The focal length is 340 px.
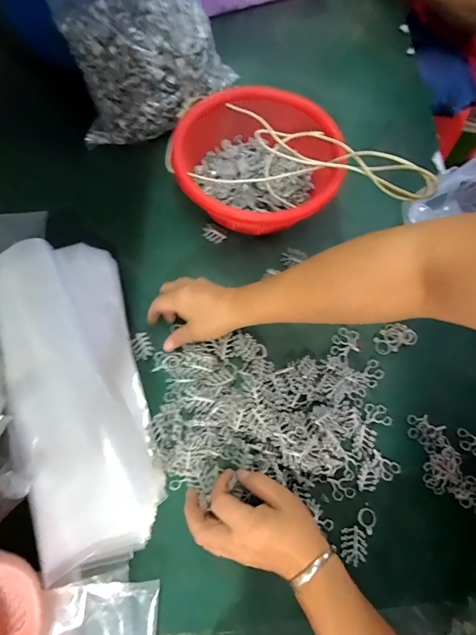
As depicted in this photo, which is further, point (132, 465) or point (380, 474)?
point (380, 474)

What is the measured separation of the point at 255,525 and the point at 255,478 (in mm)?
42

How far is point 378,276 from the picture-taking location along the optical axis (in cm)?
27.4

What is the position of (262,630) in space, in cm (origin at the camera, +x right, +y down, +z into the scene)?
(2.5, 31.6, 34.2)

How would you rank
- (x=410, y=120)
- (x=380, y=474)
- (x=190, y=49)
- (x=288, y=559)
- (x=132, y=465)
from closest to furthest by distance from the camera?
(x=288, y=559), (x=132, y=465), (x=380, y=474), (x=190, y=49), (x=410, y=120)

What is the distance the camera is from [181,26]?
45.3cm

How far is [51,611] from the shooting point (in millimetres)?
306

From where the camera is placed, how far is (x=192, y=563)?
364 millimetres

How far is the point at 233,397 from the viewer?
0.40m

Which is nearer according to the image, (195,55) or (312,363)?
(312,363)

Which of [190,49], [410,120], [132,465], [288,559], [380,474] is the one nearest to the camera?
[288,559]

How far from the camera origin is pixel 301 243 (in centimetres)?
49.2

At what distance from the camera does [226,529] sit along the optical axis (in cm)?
31.8

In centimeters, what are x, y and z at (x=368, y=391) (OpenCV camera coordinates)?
(16.4, 9.3, 42.3)

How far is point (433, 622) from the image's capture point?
34.8cm

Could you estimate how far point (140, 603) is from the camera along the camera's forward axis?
1.079 feet

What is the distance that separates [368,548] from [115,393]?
324 millimetres

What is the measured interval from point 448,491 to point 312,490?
158 millimetres

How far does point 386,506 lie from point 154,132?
0.61 m

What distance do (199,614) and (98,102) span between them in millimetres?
669

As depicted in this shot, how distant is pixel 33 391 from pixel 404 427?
41.9 cm

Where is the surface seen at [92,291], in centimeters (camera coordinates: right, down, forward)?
(-17.8, -3.2, 41.5)

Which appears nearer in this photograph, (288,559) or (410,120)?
(288,559)
